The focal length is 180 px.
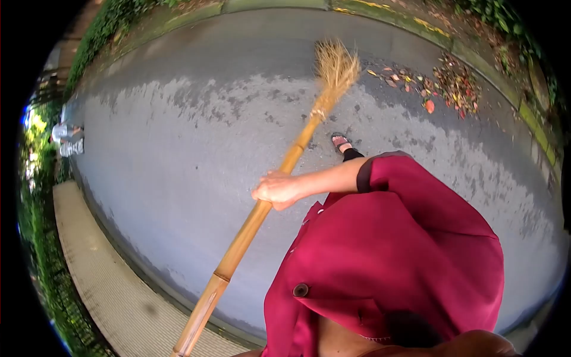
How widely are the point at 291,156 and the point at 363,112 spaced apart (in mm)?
842

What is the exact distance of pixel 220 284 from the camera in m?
0.262

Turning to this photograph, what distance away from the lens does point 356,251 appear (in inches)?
6.87

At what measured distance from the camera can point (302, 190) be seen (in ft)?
1.079

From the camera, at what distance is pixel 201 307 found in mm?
229

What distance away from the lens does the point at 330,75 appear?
2.490 ft

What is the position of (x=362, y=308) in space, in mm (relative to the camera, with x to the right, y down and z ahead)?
(61, 114, 138)

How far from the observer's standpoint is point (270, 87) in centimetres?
111.9

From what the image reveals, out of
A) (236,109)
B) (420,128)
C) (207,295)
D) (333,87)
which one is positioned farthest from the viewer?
(236,109)

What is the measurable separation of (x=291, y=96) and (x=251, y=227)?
3.382 ft

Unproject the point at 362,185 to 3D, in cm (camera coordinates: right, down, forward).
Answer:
(10.6, -0.3, 29.0)

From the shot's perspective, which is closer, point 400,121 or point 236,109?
point 400,121

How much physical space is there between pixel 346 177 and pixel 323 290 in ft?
0.622

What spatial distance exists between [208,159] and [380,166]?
4.531 ft

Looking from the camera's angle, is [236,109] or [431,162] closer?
[431,162]

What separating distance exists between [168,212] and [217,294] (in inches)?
75.50

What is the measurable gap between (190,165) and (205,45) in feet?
3.725

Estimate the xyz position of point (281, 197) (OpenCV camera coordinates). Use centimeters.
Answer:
(-3.0, 1.8, 34.3)

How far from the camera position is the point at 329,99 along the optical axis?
0.618 metres

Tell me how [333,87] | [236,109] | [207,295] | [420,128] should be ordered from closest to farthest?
1. [207,295]
2. [333,87]
3. [420,128]
4. [236,109]

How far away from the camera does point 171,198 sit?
1.571 m

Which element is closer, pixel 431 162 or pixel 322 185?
pixel 322 185

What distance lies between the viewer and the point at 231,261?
0.948 feet
